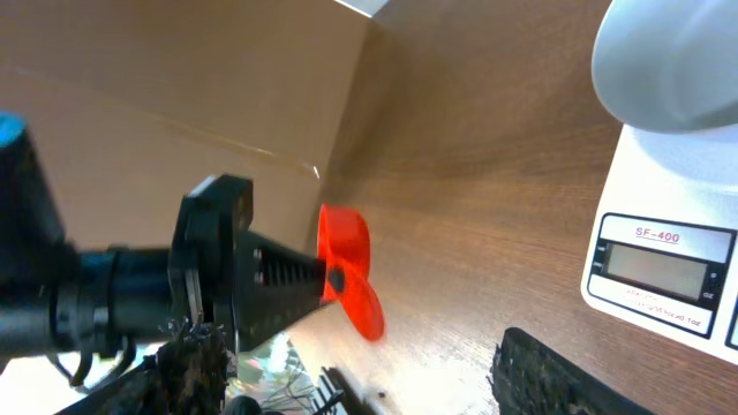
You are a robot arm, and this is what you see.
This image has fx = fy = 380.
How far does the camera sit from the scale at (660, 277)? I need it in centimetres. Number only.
20.8
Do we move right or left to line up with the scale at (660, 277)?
right
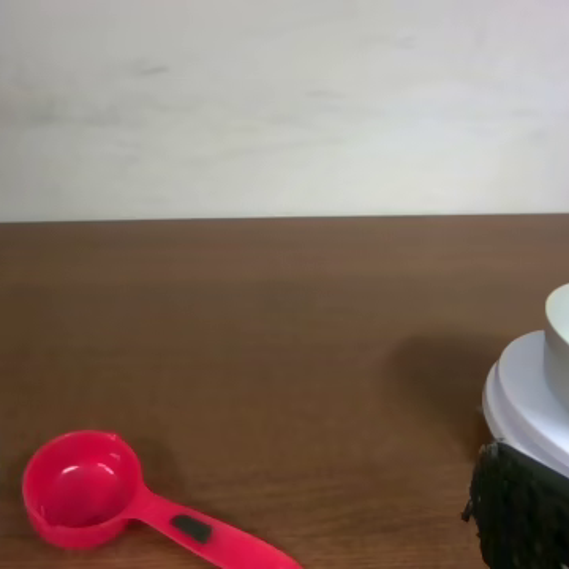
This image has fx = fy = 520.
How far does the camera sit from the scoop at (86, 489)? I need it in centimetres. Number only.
27.8
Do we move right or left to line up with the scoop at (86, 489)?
left
